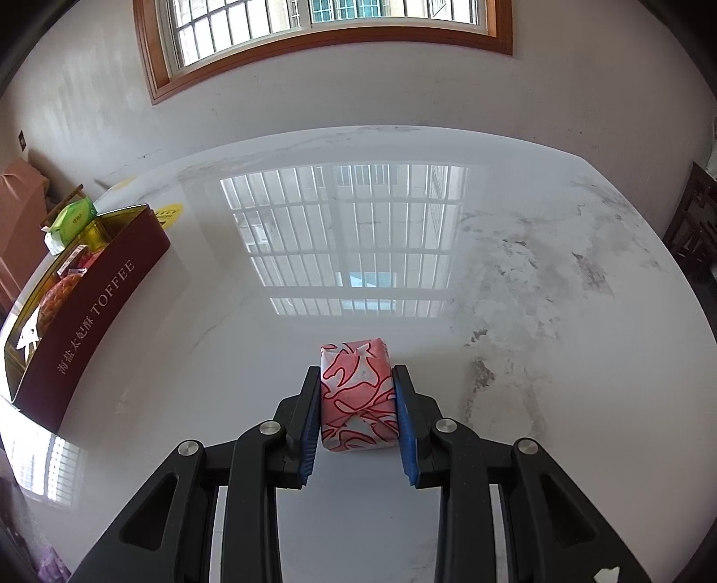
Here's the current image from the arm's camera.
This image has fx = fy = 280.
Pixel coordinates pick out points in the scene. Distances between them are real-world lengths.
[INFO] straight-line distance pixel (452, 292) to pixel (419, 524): 12.7 centimeters.
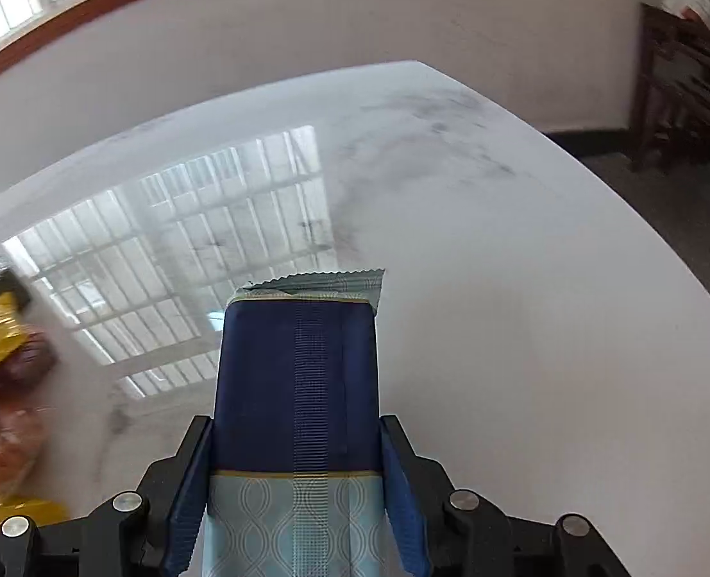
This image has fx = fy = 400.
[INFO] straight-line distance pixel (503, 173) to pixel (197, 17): 95.2 centimeters.
